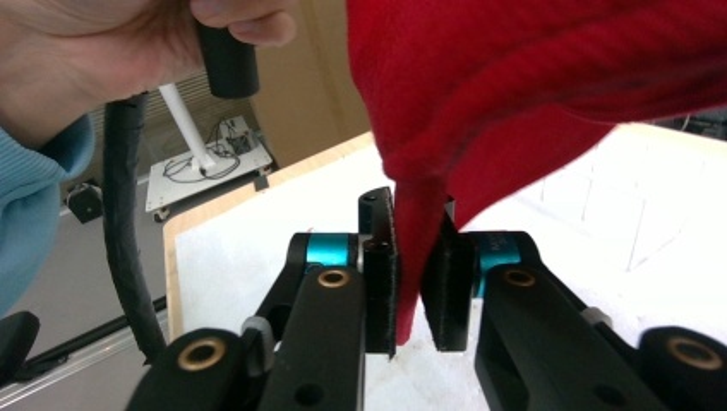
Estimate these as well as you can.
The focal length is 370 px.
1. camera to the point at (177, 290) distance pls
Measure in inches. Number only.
14.9
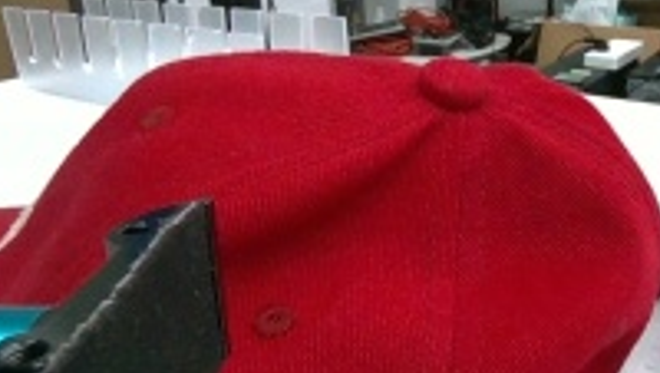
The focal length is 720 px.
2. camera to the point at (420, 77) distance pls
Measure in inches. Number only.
6.5
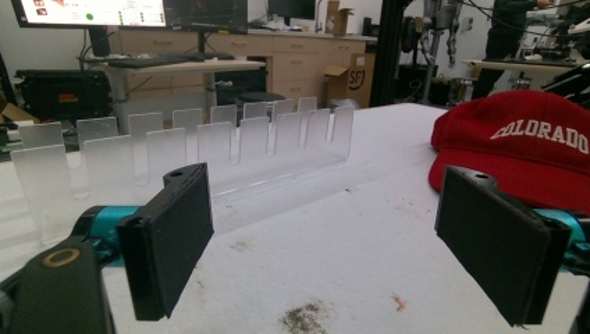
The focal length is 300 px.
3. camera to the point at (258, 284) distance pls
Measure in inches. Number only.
7.1
